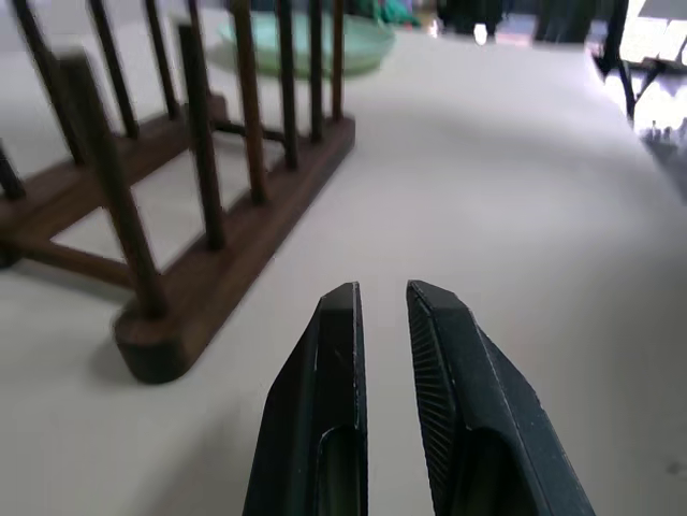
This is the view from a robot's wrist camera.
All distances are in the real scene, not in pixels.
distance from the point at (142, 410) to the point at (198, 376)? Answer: 2.0 cm
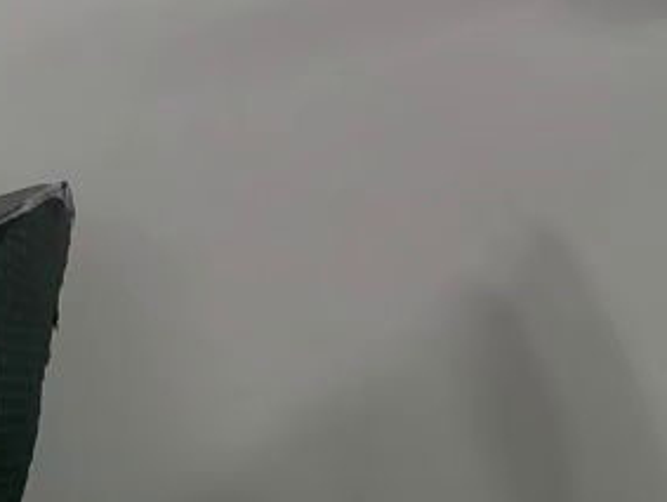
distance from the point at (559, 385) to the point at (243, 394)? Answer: 4.1 cm
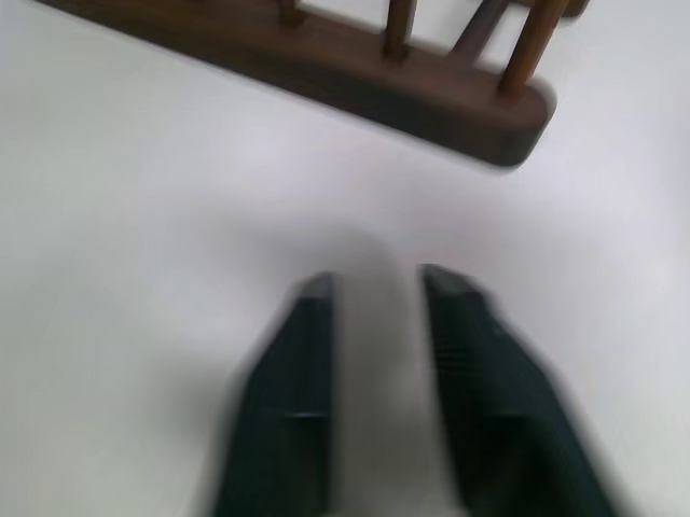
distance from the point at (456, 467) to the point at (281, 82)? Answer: 13.6 cm
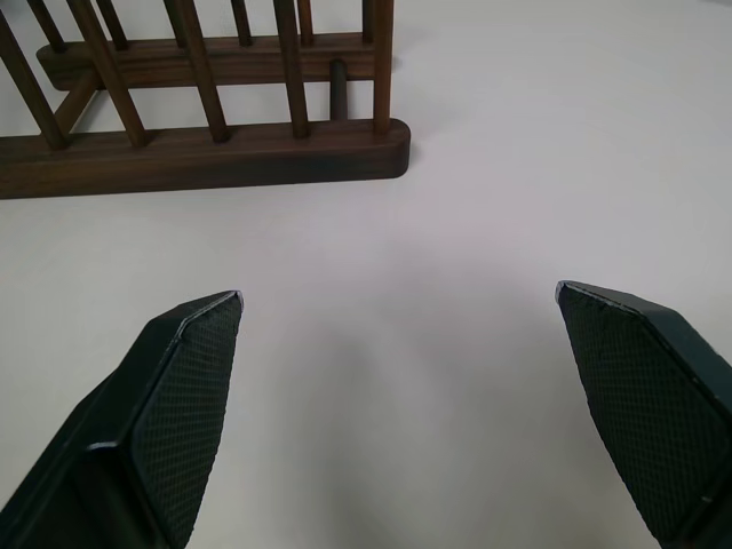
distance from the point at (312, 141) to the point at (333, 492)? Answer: 14.7 cm
